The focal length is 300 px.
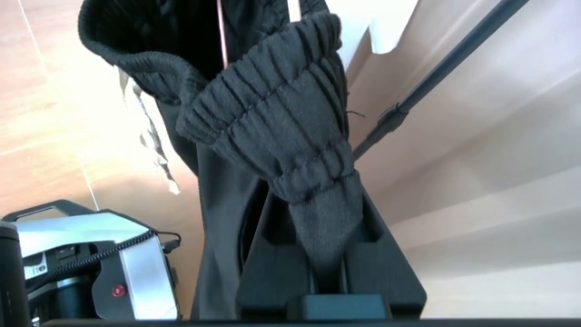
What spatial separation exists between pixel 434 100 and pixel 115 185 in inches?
43.09

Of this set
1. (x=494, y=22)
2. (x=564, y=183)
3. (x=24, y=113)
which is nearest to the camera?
(x=494, y=22)

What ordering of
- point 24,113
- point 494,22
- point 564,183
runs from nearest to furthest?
point 494,22 → point 564,183 → point 24,113

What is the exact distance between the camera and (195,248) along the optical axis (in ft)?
3.54

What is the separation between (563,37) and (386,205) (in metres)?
0.64

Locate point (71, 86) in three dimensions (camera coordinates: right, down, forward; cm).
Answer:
(-89.4, -31.7, 119.2)

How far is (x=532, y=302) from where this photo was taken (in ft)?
2.18

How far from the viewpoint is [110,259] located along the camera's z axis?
78.9 cm

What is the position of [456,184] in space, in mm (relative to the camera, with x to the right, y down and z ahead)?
(397, 51, 682)

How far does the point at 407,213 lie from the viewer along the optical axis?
879mm

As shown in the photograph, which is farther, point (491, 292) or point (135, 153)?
point (135, 153)

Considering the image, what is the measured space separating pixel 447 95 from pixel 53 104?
4.532 feet

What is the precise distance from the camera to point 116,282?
77.0 centimetres

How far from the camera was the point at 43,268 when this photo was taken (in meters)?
0.75

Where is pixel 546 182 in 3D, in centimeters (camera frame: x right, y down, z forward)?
(47.0, 3.4, 52.3)

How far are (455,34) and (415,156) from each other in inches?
12.26

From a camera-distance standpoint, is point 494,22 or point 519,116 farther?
point 519,116

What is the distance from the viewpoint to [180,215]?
3.648ft

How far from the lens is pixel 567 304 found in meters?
0.59

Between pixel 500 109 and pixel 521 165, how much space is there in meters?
0.12

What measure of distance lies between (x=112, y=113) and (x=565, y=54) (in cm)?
137.0

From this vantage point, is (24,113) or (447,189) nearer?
(447,189)

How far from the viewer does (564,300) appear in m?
0.60
